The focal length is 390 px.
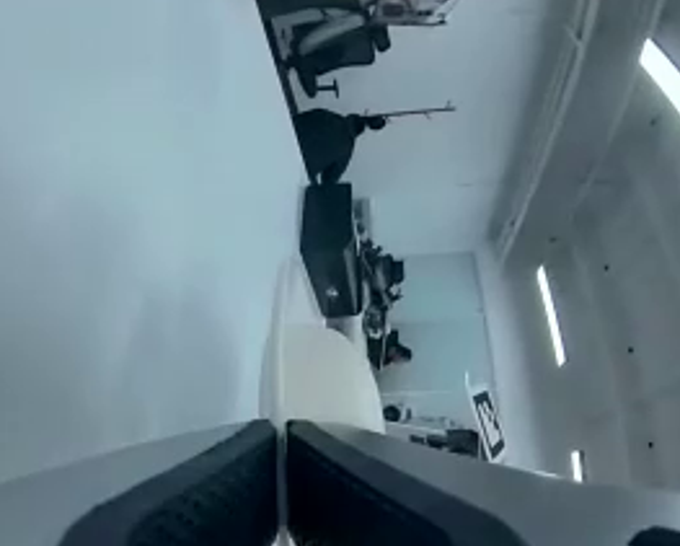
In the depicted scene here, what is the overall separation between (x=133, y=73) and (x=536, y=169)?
17.155 feet

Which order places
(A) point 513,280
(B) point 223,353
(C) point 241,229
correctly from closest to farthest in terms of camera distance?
(B) point 223,353
(C) point 241,229
(A) point 513,280

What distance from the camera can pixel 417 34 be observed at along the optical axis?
10.944 ft

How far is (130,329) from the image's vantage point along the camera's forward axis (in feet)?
0.559

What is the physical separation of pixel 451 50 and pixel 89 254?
4189 mm

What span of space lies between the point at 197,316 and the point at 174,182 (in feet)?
0.289

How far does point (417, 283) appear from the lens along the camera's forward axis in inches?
238.70

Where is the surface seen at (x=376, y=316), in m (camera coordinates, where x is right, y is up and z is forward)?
(0.195, -0.236, 2.109)

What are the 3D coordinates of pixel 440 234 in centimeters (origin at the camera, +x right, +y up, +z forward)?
(167.6, 62.7, 644.8)

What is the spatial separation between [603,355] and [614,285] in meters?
1.095

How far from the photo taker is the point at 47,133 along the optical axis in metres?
0.117

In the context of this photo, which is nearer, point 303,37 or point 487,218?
point 303,37

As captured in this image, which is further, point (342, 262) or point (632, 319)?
point (632, 319)

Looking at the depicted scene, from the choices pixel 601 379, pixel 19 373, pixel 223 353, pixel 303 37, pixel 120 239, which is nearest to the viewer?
pixel 19 373

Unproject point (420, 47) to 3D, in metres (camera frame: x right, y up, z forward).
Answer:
(0.838, 2.176, 3.471)

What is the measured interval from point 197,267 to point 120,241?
3.23 inches

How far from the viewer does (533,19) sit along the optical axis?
10.328 feet

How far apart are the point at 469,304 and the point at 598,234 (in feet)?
6.732

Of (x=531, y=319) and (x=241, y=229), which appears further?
(x=531, y=319)

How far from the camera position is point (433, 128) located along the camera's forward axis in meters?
4.408

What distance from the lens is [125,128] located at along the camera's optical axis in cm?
16.6

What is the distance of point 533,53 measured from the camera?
3496mm

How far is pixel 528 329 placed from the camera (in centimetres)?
561.0
